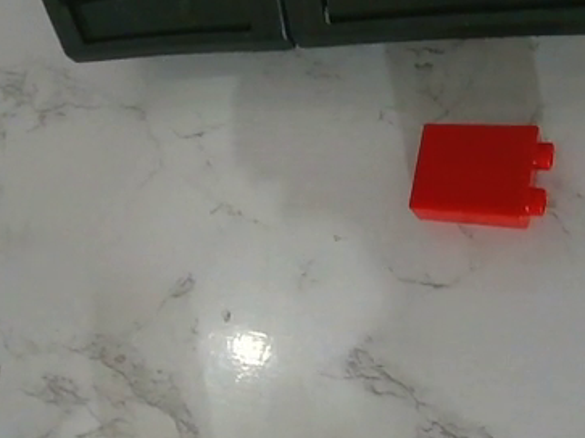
Is the red lego at (476, 169) less than 66 mm wide from edge to edge? Yes.
Would moving the red lego at (476, 169) left or right bring it to the horizontal centre of the image? Left.
